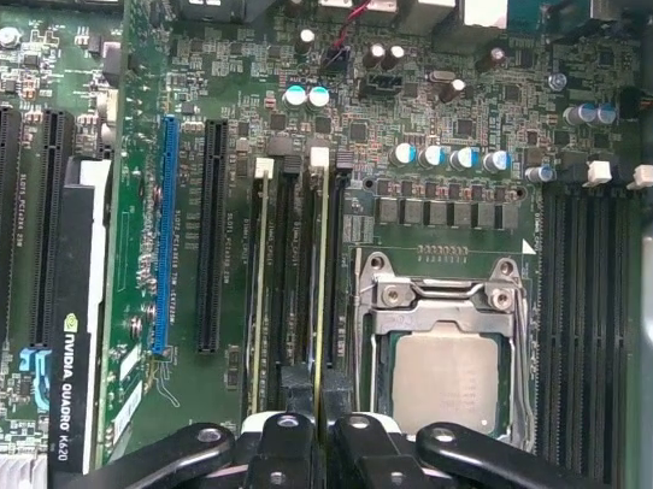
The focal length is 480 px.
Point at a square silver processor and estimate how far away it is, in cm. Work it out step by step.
Position in the image: (447, 367)
Endpoints: (393, 378), (498, 378)
Span in the image = 498 - 393 = 105 px
Real span: about 4.3 cm
Distance from the camera = focal length * real span / span in the image = 480 * 4.3 / 105 = 19.7 cm
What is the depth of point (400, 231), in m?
0.198
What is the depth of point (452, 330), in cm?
19.2
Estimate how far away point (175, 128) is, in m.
0.186
